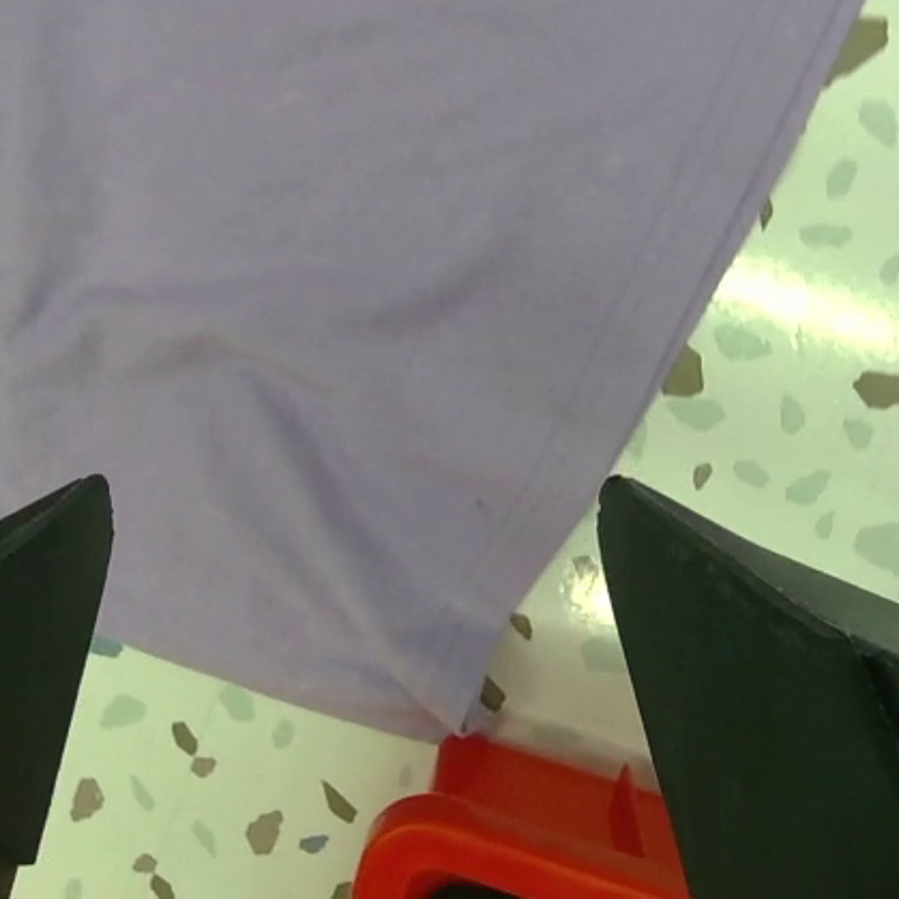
how far r the fingers from the purple fabric t-shirt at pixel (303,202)
a) 152 mm
b) 106 mm
a
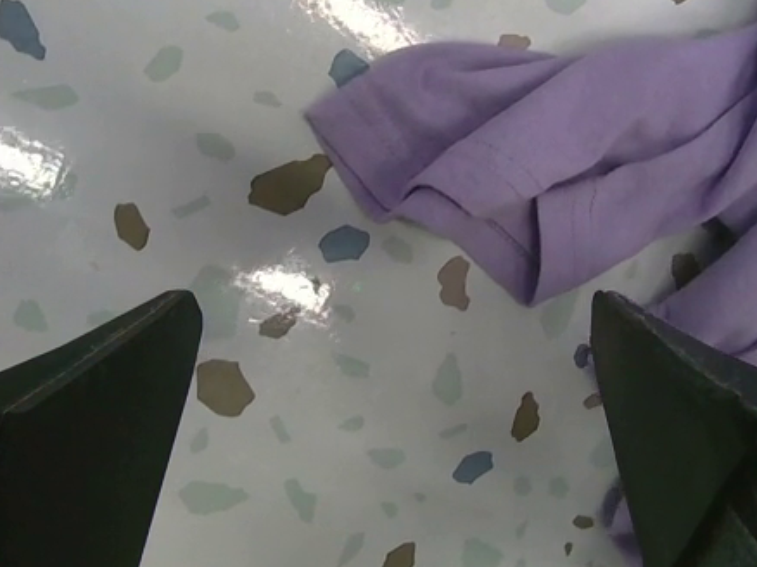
how far r the fingers from the purple fabric t-shirt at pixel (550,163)
a) 79 mm
b) 45 mm
a
